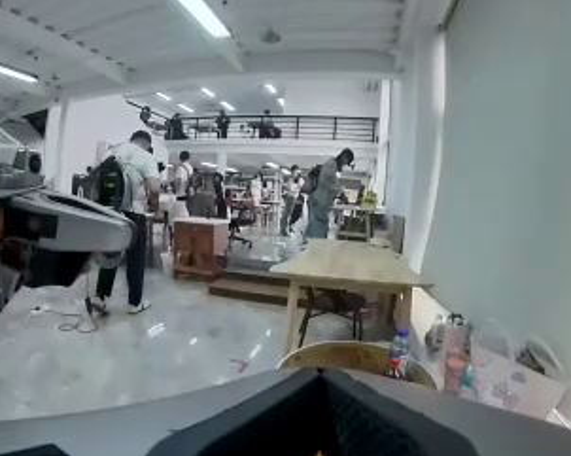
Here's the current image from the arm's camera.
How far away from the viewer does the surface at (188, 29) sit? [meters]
2.78
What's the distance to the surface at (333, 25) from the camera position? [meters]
2.53
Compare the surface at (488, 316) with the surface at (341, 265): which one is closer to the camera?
surface at (488, 316)
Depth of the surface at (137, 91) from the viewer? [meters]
3.96
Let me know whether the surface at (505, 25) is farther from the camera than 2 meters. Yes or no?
No
